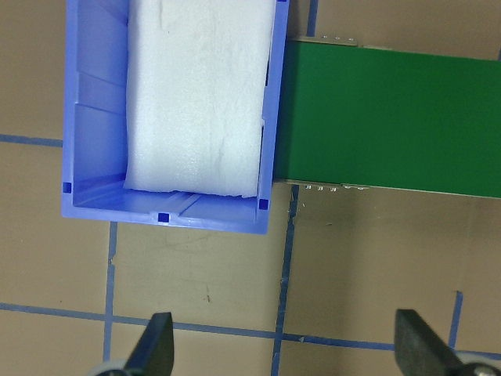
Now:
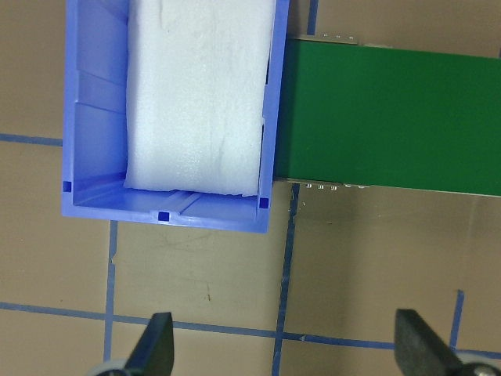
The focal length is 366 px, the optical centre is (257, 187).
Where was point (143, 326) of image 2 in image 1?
[143, 326]
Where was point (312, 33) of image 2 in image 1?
[312, 34]
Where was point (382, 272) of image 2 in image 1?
[381, 273]
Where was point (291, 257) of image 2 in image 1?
[291, 258]
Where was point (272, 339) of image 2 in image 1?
[271, 340]
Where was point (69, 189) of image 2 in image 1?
[69, 190]
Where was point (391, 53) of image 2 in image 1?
[390, 55]
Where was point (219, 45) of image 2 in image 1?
[219, 47]
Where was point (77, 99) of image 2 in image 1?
[77, 101]
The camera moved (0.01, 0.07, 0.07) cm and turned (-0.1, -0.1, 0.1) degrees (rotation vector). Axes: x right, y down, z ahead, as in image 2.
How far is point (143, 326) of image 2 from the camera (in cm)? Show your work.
In image 1: (143, 326)
Lens distortion: small
Corrected for the turn = (143, 326) rotated by (0.1, 0.1, -0.1) degrees = (144, 325)
Disparity in x = 144 - 143 = 1 px, too small to triangulate
Estimated depth: about 52.0 cm
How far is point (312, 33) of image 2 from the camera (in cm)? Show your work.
In image 1: (312, 34)
Lens distortion: small
Corrected for the turn = (312, 34) rotated by (0.1, 0.1, -0.1) degrees = (312, 33)
Disparity in x = 312 - 312 = 0 px, too small to triangulate
Estimated depth: about 46.2 cm
